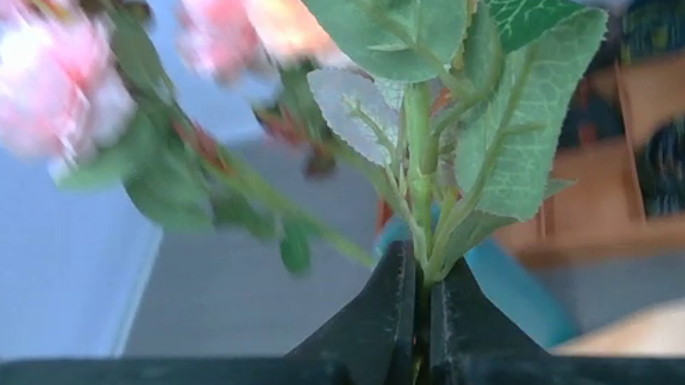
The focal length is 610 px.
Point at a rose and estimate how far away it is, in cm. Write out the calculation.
Location: (60, 107)
Opposite edges: (25, 19), (78, 163)
Span in the image = √((78 − 25)² + (163 − 19)²) = 153 px
Physical span ≈ 6.8 cm
Depth = focal length × physical span ÷ span in the image = 610 × 6.8 ÷ 153 = 27.1 cm
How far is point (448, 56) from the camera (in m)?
0.10
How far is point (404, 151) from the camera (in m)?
0.12
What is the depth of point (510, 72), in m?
0.11
